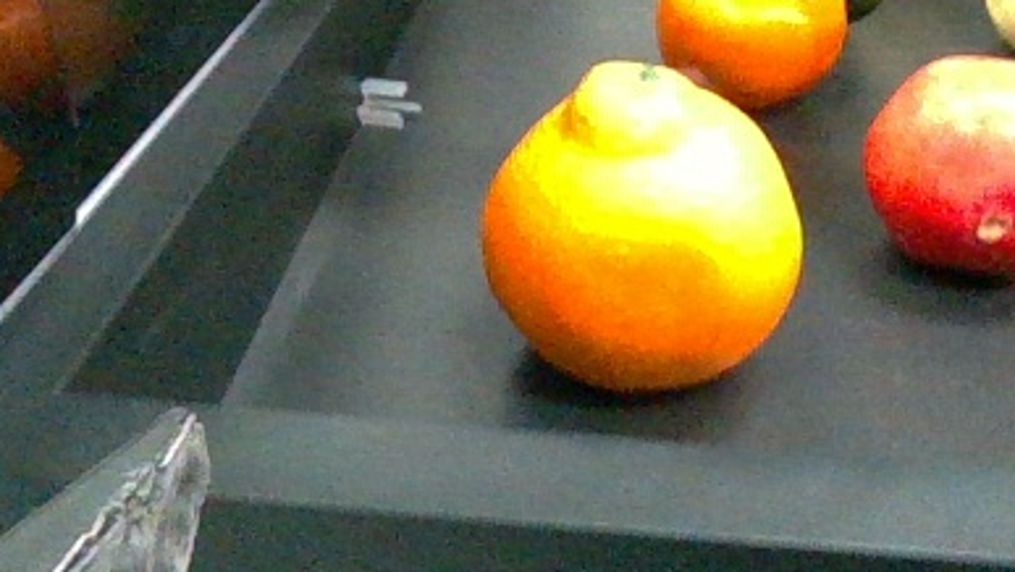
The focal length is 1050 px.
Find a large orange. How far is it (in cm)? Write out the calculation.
Pixel: (643, 226)
Edge pixels: (533, 350), (756, 127)
Apparent size = sqrt((756 - 533)^2 + (350 - 127)^2) = 315 px
Actual size ≈ 8.9 cm
Distance from the camera = focal length * actual size / apparent size = 1050 * 8.9 / 315 = 29.7 cm
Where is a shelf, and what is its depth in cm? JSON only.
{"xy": [455, 95], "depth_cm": 51.5}
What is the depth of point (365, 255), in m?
0.383
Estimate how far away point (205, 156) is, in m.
0.304
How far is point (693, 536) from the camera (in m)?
0.187
